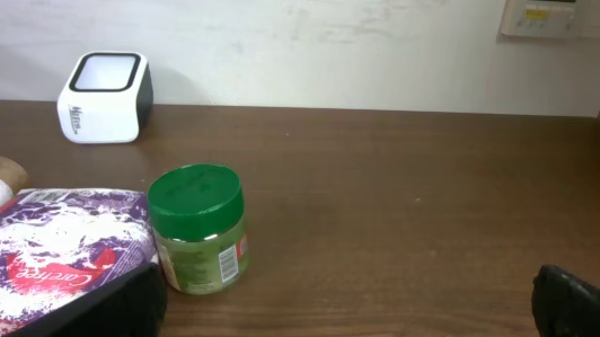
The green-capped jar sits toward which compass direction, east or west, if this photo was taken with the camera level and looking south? east
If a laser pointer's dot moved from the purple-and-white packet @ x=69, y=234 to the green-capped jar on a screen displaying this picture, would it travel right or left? right
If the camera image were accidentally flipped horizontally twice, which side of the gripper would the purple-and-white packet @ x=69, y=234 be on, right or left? left
